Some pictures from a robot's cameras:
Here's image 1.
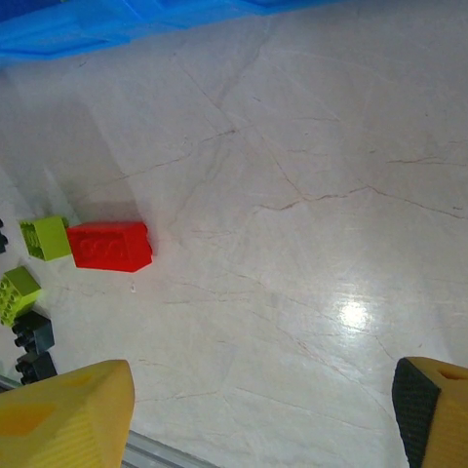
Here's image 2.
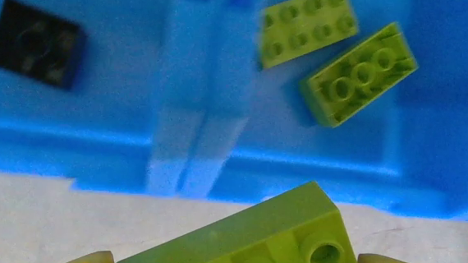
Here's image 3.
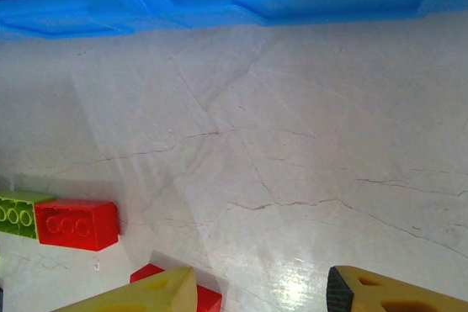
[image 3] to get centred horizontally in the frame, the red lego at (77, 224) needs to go right.
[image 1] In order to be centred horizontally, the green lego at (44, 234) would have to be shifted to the right.
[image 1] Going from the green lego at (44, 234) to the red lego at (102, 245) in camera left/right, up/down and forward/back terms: 4.4 cm right, 0.8 cm down and 0.1 cm back.
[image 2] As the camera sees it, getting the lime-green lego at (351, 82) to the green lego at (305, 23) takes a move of 2.5 cm left, 3.5 cm up and 0.3 cm forward.
